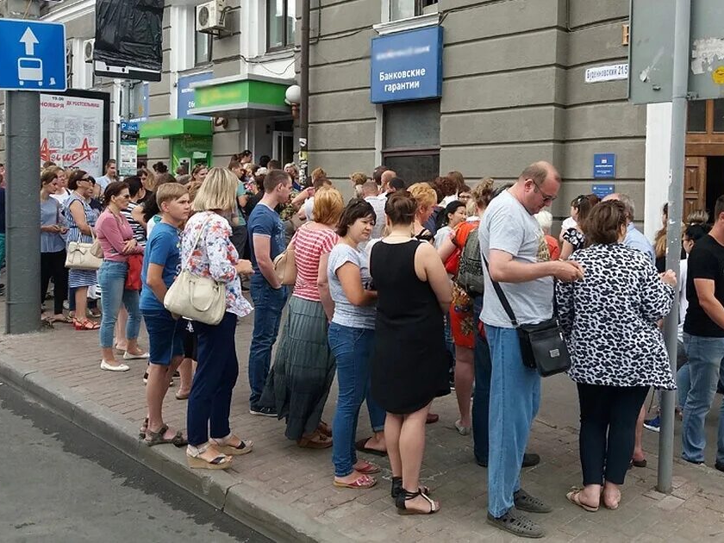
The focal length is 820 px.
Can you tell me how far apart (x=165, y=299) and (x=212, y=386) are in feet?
1.98

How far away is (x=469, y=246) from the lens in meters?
5.15

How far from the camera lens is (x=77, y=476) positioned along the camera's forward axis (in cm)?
525

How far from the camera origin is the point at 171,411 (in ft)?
20.6

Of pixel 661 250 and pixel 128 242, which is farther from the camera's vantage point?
pixel 128 242

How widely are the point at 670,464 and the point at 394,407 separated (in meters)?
1.71

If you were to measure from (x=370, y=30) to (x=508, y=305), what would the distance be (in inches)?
437

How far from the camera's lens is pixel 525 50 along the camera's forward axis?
11.7m

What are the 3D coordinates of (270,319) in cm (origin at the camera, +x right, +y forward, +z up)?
(-69, 623, -36)

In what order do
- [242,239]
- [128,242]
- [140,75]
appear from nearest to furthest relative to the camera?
[128,242] → [242,239] → [140,75]

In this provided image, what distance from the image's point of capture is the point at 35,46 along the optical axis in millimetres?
9028

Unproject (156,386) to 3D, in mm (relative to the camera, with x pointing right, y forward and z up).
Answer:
(-1348, 5394, -754)

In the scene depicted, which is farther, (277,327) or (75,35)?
(75,35)

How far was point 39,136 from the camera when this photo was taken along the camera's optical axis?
9262 millimetres

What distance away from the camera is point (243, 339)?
8.97 metres

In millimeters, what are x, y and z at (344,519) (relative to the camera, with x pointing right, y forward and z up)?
(-94, 4371, -1315)

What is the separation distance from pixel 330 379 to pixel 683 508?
86.7 inches

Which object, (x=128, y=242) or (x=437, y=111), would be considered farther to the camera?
(x=437, y=111)

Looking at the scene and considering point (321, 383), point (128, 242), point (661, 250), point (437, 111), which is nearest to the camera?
point (321, 383)

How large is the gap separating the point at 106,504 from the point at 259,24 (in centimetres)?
1493

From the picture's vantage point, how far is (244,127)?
18.2 meters

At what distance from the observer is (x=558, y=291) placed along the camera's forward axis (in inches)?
178

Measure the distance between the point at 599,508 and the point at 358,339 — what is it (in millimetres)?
1632
